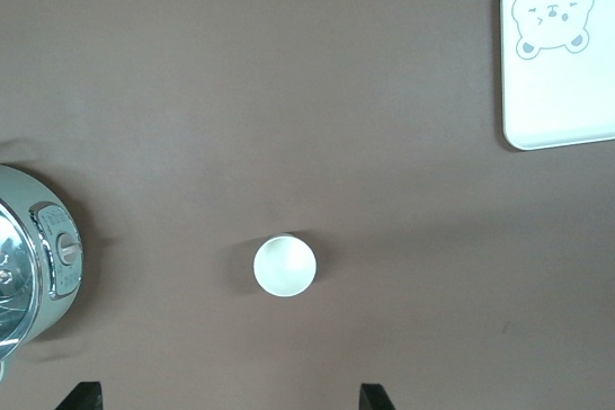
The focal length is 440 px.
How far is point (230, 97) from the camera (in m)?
0.587
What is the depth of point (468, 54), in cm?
57.1
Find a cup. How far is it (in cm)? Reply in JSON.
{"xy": [285, 263], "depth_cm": 54.6}
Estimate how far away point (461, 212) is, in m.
0.608
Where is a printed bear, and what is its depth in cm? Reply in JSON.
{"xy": [551, 15], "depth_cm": 55.8}
